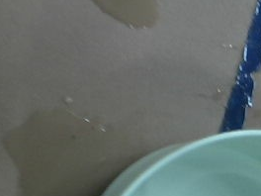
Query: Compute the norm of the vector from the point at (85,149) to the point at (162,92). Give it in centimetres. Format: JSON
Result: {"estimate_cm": 4.0}
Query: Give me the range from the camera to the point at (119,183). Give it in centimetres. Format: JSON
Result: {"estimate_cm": 16.9}
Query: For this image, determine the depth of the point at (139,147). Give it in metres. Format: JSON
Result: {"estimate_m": 0.196}
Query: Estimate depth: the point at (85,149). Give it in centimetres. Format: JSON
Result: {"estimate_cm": 18.9}
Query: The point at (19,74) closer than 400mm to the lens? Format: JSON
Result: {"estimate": true}
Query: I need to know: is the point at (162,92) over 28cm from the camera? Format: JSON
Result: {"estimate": false}
